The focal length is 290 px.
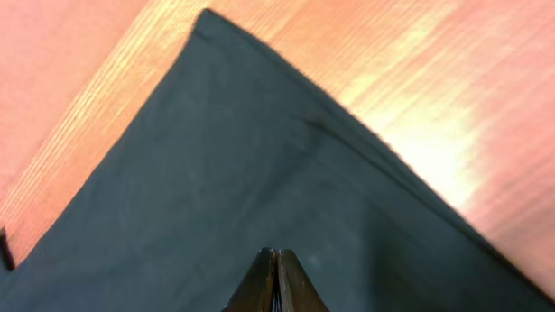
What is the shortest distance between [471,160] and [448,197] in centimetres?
2.2

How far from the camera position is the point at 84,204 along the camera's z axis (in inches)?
11.78

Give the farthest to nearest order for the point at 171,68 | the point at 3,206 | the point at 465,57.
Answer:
the point at 3,206
the point at 171,68
the point at 465,57

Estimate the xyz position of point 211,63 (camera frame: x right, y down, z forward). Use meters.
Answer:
(-0.057, -0.080, 0.251)

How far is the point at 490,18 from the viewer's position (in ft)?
0.518

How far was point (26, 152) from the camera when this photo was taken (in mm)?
373

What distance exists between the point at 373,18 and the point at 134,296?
0.916 feet

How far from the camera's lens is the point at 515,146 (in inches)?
5.59

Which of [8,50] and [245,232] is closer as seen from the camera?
[245,232]

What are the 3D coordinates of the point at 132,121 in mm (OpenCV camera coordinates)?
(-144, -35, 288)

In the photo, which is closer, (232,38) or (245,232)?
(245,232)

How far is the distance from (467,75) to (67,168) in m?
0.386

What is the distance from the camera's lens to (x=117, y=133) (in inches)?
11.65

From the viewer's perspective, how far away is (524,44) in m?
0.148

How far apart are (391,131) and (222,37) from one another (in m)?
0.165

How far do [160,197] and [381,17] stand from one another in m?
0.217

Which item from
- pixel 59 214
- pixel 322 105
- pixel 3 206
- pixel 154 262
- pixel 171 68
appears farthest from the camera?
pixel 3 206

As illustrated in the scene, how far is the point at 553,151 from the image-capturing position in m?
0.135

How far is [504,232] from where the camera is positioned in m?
0.138

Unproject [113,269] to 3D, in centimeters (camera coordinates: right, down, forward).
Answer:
(-14.7, 10.2, 25.9)

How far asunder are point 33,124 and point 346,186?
38.6 centimetres

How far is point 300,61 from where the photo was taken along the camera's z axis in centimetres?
21.0

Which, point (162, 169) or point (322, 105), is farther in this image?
point (162, 169)
